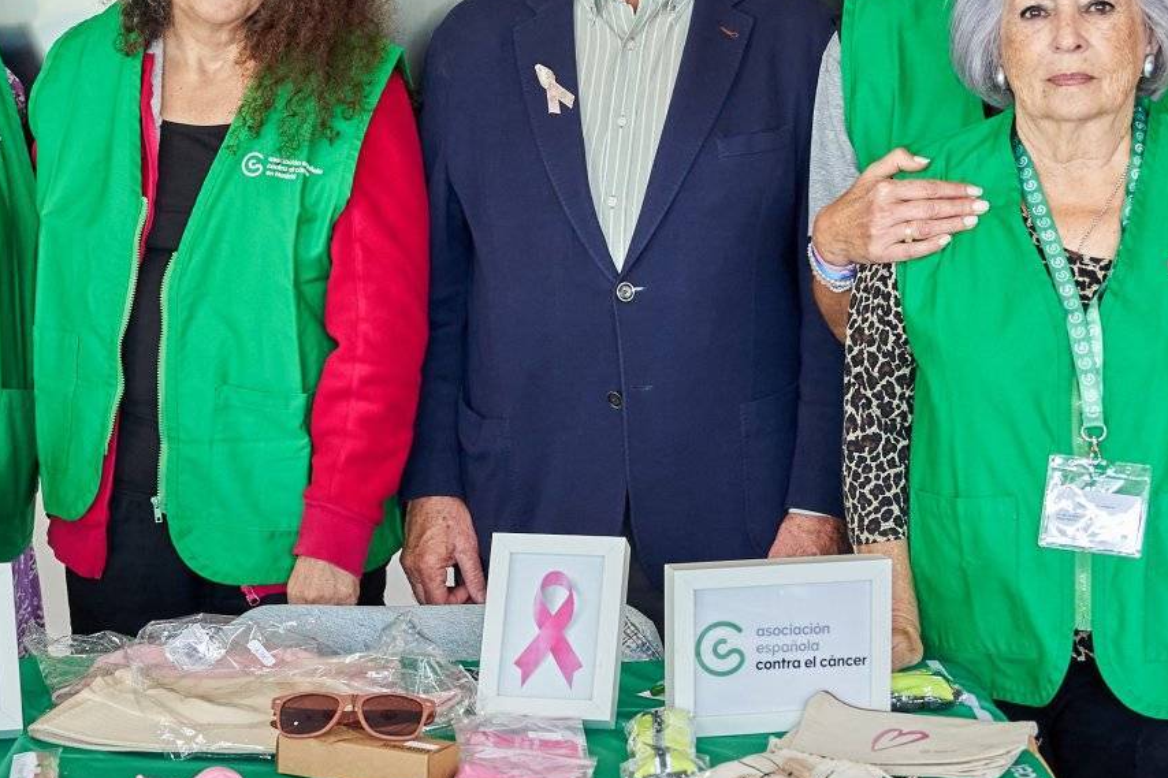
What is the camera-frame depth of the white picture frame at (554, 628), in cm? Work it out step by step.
Edge pixels: (554, 535), (554, 717)
Real size parallel to the image plane ≈ 17.6 cm
Apparent size = 717 − 535 = 182 px
Focal length ≈ 2620 px
Depth = focal length × real size / apparent size = 2620 × 17.6 / 182 = 253.4 cm
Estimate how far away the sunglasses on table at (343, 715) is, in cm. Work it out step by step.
Edge pixels: (273, 713), (430, 717)
Real size parallel to the image plane ≈ 14.4 cm
Apparent size = √((430 − 273)² + (717 − 713)²) = 157 px
Depth = focal length × real size / apparent size = 2620 × 14.4 / 157 = 240.3 cm
